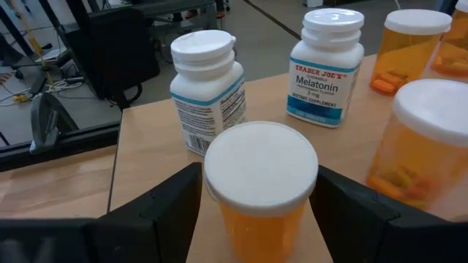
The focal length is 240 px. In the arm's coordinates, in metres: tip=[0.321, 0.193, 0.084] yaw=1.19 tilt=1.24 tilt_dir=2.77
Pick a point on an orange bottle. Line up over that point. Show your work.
Orange bottle: at (259, 197)
Going straight down, the gripper lands at: (257, 175)
Offset right in the image ≈ -0.001 m
Offset up in the image ≈ -0.023 m
Image right, in the arm's axes = (cos(yaw), sin(yaw)) = (cos(1.19), sin(1.19)) = (0.372, 0.928)
Image up, in the arm's axes = (-sin(yaw), cos(yaw)) = (-0.928, 0.372)
Move = offset right × image right + offset up × image up = -0.001 × (0.372, 0.928) + (-0.023) × (-0.928, 0.372) = (0.021, -0.009) m
New position = tip + move = (0.321, 0.193) + (0.021, -0.009) = (0.342, 0.184) m
Length of the move = √(0.021² + (-0.009)²) = 0.023 m
Already lined up (within 0.02 m)? 0.023 ≥ 0.02, so no
